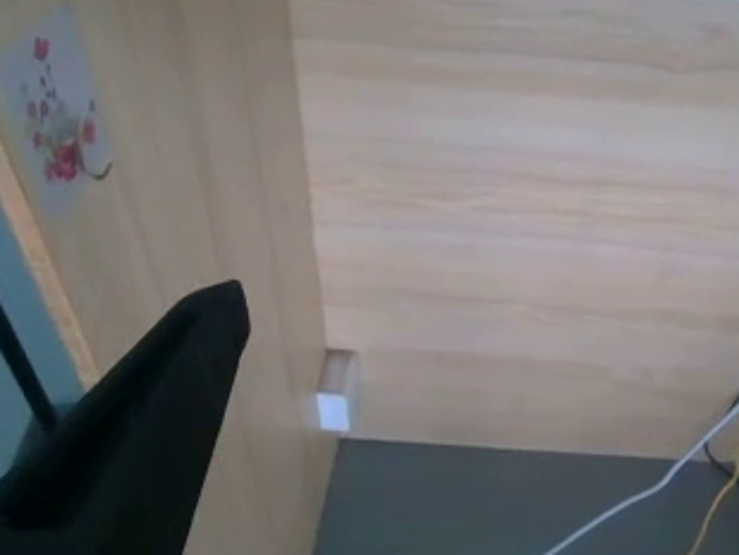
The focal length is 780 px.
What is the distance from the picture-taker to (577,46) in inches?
31.44

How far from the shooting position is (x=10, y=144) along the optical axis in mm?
384

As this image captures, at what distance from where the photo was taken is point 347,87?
2.825 feet

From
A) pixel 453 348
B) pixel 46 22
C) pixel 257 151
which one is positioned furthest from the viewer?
pixel 453 348

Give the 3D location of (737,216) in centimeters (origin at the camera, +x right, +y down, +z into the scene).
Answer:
(42.6, -7.1, 89.2)

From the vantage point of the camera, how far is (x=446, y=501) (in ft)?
3.817

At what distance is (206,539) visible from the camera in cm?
67.2

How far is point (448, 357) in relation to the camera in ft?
3.624

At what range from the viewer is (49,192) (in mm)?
417

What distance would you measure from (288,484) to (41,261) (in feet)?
1.892

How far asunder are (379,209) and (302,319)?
0.155m

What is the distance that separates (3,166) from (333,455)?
35.32 inches

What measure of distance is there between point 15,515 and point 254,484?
732mm

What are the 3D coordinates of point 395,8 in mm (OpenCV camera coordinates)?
(29, -255, 800)

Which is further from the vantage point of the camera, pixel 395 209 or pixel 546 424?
pixel 546 424

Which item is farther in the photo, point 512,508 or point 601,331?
point 512,508

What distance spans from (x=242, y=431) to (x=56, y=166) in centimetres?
38.5

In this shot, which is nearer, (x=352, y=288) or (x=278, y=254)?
(x=278, y=254)

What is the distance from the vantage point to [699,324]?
1005mm

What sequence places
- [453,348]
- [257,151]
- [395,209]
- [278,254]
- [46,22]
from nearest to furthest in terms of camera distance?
[46,22] → [257,151] → [278,254] → [395,209] → [453,348]

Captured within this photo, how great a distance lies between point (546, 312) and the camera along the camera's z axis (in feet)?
3.373

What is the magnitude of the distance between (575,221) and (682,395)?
35.1 centimetres

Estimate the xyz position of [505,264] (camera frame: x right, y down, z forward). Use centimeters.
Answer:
(17.0, -1.4, 98.5)
